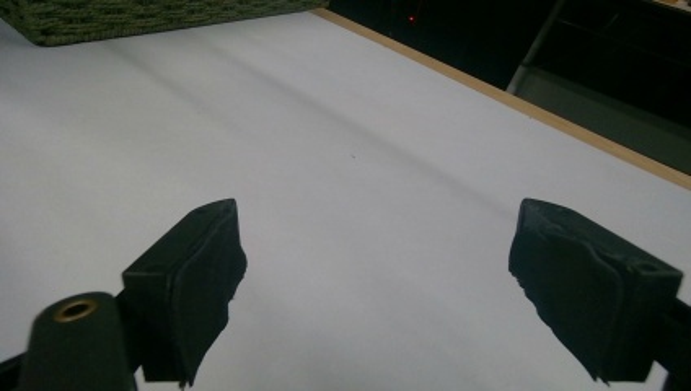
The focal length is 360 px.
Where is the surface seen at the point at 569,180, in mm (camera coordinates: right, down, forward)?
(198, -13, 311)

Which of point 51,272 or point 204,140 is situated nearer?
point 51,272

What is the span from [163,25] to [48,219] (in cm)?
26.0

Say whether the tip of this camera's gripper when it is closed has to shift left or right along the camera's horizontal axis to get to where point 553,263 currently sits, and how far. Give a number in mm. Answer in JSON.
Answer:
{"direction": "right", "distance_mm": 38}

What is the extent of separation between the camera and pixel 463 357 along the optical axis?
16.9 centimetres

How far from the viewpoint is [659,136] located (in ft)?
4.367

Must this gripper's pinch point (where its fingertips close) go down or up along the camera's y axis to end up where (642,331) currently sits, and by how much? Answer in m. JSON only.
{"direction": "down", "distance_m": 0.018}

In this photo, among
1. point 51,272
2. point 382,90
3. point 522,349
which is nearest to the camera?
point 51,272

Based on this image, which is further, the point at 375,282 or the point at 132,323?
the point at 375,282

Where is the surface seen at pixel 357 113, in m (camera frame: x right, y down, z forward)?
(0.012, -0.074, 0.320)

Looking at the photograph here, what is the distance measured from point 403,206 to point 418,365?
106mm

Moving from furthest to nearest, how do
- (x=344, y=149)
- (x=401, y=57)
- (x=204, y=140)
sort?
(x=401, y=57), (x=344, y=149), (x=204, y=140)

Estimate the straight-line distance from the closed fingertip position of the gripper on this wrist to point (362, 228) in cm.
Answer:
10.5

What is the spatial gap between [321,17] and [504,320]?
0.465m

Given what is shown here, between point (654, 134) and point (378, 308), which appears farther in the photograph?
point (654, 134)

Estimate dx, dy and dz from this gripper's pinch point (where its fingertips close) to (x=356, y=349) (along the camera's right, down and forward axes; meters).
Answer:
(-0.004, 0.064, 0.049)

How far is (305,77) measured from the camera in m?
0.351

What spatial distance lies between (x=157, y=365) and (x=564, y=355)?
0.638 ft

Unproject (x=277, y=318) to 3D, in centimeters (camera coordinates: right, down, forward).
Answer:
(-3.1, 5.7, 16.3)

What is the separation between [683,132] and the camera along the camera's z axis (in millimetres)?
1287

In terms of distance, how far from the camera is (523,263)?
8.8cm

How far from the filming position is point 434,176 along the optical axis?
0.894 feet

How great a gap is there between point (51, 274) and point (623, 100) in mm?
1748

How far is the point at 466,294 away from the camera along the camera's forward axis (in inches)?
7.75

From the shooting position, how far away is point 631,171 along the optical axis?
1.128 ft

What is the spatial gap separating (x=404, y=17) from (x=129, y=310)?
1.957m

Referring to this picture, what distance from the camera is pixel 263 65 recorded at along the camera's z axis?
13.76 inches
